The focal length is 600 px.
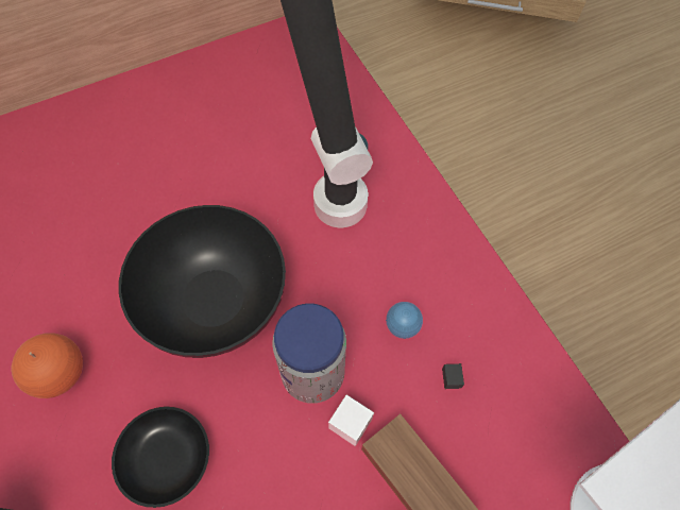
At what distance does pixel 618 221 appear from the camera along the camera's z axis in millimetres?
1662

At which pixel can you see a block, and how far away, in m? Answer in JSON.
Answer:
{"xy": [453, 376], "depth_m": 0.668}

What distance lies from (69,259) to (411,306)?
429 mm

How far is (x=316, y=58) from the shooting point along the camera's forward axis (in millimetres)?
515

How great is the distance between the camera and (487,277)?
74.3 cm

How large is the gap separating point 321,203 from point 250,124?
0.614 ft

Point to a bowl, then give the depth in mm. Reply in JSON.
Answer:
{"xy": [202, 281], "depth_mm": 733}

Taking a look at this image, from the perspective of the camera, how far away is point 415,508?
23.35 inches

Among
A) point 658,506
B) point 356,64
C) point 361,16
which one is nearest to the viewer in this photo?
point 658,506

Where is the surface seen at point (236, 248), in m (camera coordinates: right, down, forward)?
(-0.128, -0.009, 0.738)

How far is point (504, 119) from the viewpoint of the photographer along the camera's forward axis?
71.70 inches

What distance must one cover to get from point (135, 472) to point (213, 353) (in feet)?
0.497

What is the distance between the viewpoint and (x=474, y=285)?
2.422 ft

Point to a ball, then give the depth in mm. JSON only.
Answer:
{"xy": [404, 320], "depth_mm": 673}

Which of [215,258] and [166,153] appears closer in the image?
[215,258]

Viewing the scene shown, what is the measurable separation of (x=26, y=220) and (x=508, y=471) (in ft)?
2.174

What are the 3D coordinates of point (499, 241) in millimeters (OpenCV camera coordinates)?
(436, -36, 1630)

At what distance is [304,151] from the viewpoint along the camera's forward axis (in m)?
0.828

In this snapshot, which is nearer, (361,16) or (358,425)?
(358,425)

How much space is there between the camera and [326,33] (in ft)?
1.624
